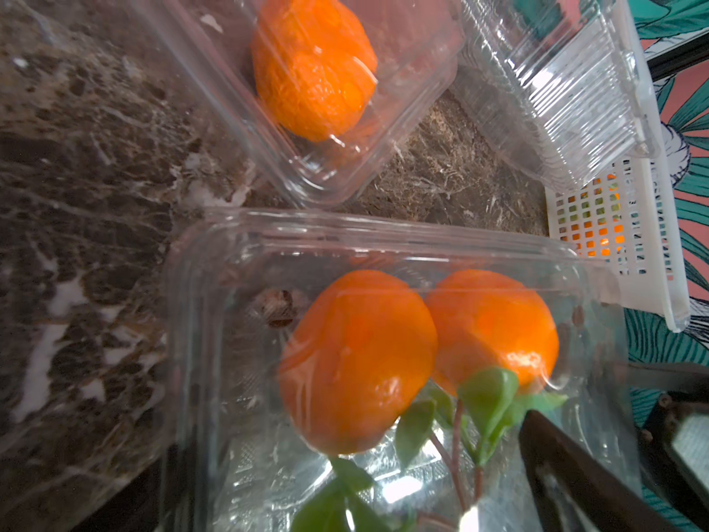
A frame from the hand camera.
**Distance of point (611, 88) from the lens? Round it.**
Approximately 18 cm

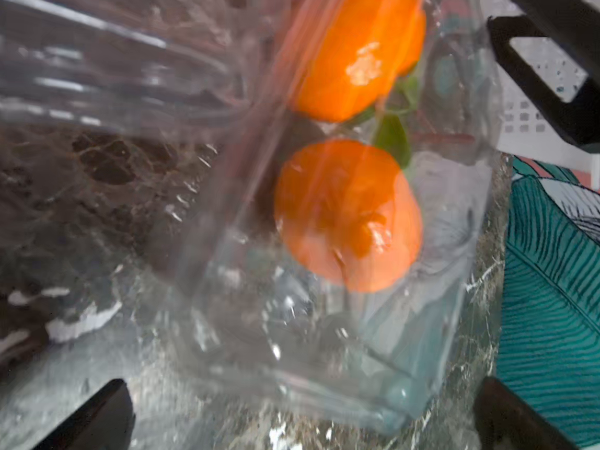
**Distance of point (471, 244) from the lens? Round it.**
Approximately 40 cm

